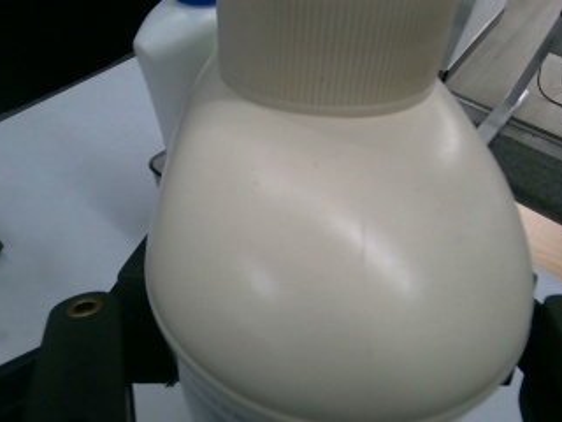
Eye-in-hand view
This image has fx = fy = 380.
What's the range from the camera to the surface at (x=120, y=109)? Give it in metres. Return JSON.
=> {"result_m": 0.484}
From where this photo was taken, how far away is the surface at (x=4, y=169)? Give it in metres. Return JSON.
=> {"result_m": 0.413}
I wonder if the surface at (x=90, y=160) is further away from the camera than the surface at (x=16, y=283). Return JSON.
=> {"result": true}
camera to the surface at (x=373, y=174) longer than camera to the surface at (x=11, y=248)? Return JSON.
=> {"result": false}
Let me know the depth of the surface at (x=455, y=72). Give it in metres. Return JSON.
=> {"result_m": 1.707}
